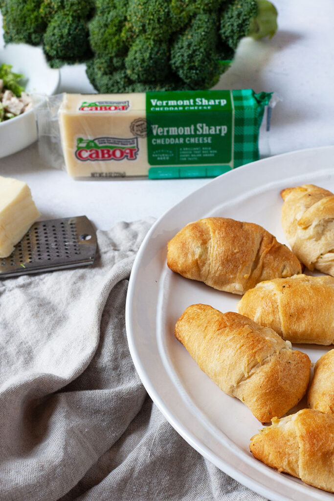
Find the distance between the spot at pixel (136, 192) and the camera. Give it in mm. 566 mm.
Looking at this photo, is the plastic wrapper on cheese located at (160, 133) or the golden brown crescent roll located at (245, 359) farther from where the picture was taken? The plastic wrapper on cheese.
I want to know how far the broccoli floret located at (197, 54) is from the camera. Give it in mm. 583 mm.
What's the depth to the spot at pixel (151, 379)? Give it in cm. 40.4 cm.
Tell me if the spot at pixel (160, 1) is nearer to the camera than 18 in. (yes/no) No.
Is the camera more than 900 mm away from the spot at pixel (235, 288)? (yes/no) No.
